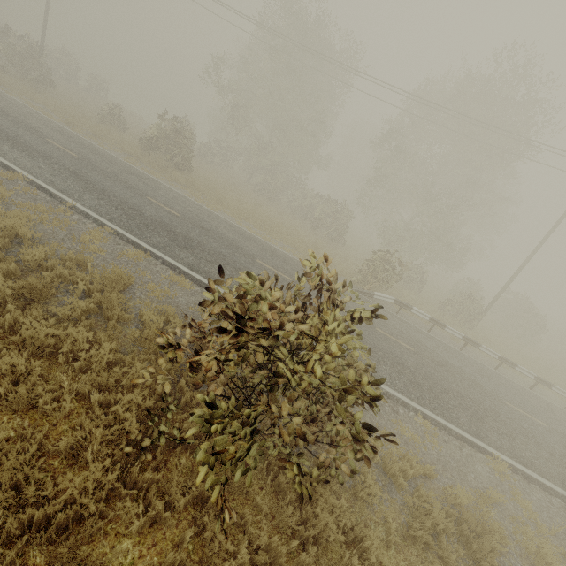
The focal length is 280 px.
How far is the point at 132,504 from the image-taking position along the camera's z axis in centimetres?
358

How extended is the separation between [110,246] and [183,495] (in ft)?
23.7

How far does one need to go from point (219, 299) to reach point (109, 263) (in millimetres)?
6121

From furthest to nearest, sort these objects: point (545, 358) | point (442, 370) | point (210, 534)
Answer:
1. point (545, 358)
2. point (442, 370)
3. point (210, 534)

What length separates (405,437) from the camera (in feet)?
23.9

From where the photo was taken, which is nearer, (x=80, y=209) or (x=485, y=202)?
(x=80, y=209)

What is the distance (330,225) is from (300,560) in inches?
866

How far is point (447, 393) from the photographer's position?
9828 mm

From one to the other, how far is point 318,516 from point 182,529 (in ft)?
6.76

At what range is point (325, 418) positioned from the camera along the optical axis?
5.15 m

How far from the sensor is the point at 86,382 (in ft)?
15.2

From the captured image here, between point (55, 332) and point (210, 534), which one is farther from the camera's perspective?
point (55, 332)

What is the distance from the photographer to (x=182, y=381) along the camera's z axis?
541cm

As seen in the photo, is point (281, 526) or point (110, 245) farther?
point (110, 245)

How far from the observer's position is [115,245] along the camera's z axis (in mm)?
8820

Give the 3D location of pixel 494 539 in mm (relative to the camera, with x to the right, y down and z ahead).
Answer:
(4070, 4919, 5438)

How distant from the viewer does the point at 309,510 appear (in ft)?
14.7

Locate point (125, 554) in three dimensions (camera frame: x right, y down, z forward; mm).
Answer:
(-1914, 3298, 3432)

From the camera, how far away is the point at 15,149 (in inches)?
434

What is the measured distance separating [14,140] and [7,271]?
9674 mm

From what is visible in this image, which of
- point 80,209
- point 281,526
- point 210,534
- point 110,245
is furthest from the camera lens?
point 80,209
